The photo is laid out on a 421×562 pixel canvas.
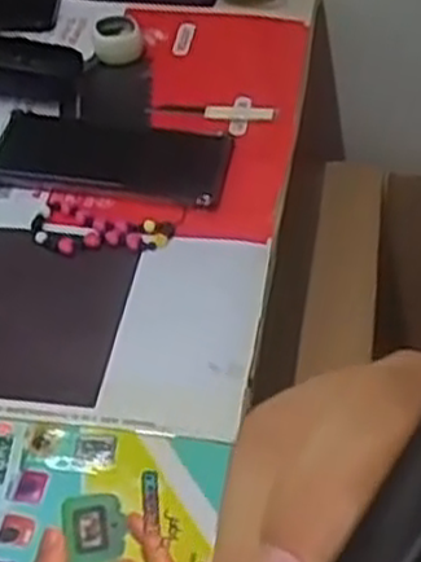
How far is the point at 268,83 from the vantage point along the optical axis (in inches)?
28.07

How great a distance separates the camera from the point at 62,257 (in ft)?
1.991

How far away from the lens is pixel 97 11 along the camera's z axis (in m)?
0.812

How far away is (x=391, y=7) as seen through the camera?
835 millimetres

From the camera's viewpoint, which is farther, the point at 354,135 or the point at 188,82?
the point at 354,135

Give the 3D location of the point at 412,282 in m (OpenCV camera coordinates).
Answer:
(0.208, 0.002, 0.933)

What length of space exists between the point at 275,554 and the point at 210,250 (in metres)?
0.478

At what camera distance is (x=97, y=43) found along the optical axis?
751 millimetres

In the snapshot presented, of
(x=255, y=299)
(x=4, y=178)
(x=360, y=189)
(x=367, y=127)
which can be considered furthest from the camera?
(x=367, y=127)

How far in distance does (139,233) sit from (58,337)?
0.088 m

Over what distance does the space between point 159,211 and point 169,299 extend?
7.1 cm

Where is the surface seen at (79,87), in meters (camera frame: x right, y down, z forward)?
(-0.099, -0.147, 0.725)

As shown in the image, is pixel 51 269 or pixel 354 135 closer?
pixel 51 269

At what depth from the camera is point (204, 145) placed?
69.2 cm

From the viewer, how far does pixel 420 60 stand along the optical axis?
3.092ft

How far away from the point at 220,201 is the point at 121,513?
0.797 feet

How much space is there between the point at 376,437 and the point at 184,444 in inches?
14.34

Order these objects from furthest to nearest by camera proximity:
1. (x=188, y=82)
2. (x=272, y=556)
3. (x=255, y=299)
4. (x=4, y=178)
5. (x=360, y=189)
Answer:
1. (x=360, y=189)
2. (x=188, y=82)
3. (x=4, y=178)
4. (x=255, y=299)
5. (x=272, y=556)

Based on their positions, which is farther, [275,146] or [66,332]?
[275,146]

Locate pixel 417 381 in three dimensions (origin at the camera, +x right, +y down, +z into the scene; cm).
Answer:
(3.5, 1.7, 15.2)

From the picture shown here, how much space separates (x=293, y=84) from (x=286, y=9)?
0.129 meters

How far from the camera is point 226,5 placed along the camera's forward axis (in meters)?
0.815

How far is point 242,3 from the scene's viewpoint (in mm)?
814
